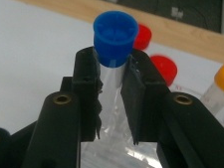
[request] How much distance separates the camera from the blue cap seen at x=116, y=37 in inches?
[reply] About 2.6 inches.
[request] Judging by the image, how wide do you think the blue cap seen at x=116, y=37 is in inches?
[reply] Probably around 0.5 inches.
